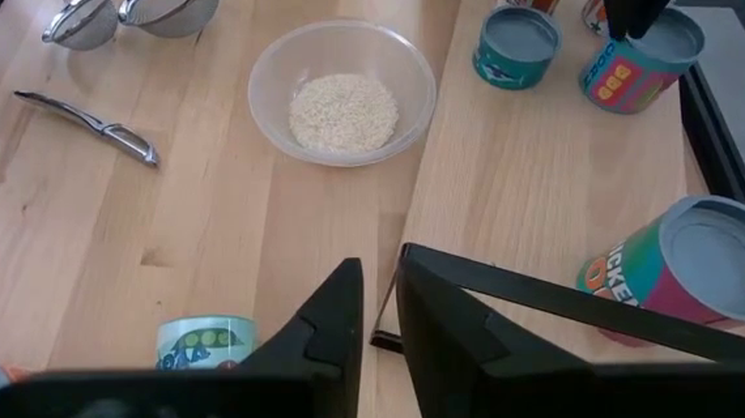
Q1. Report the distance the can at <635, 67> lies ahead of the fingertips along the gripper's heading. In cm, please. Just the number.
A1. 23.0

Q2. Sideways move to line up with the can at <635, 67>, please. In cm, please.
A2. right: 20.3

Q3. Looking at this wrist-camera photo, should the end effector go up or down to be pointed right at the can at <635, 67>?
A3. up

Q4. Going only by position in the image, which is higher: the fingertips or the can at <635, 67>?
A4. the can at <635, 67>

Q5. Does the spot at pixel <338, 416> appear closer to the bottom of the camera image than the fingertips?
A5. yes

